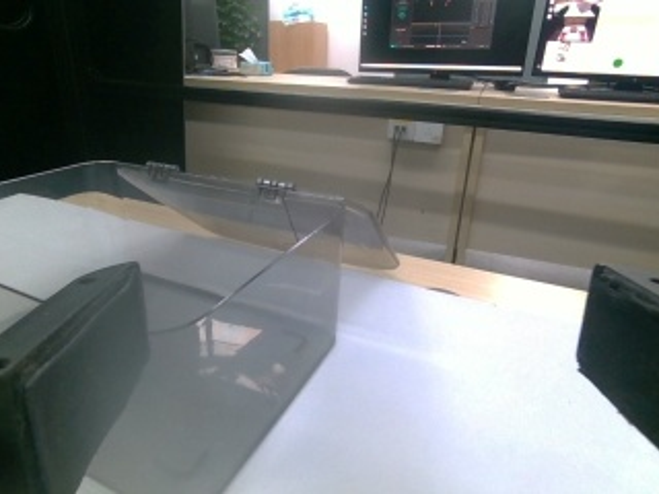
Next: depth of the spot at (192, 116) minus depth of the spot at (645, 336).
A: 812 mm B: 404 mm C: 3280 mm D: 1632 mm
D
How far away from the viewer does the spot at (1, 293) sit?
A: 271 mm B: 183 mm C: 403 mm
B
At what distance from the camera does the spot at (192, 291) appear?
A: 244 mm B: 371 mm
B
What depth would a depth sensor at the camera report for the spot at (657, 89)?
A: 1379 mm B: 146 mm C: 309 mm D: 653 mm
A
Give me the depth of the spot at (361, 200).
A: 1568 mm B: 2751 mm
A
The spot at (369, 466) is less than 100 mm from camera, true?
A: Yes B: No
B
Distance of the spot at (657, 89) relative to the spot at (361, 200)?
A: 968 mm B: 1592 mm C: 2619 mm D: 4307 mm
A
